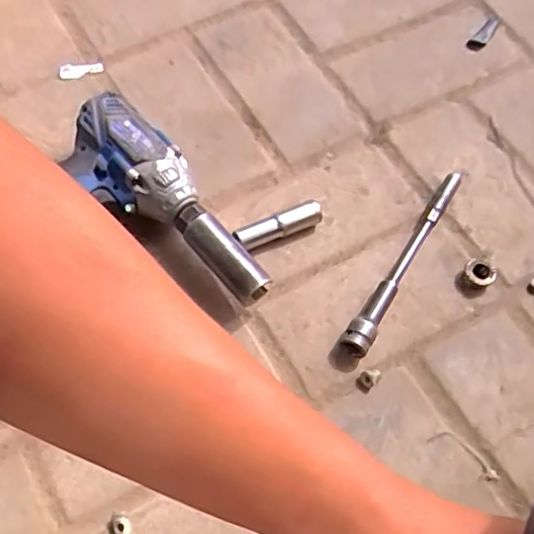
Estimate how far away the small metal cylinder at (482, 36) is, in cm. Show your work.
Opposite edges: (498, 17), (468, 50)
Real size ≈ 4.7 cm
Apparent size = √((498 - 468)² + (50 - 17)²) = 45 px
Focal length ≈ 620 px
Distance from the camera = focal length × real size / apparent size = 620 × 4.7 / 45 = 64.8 cm
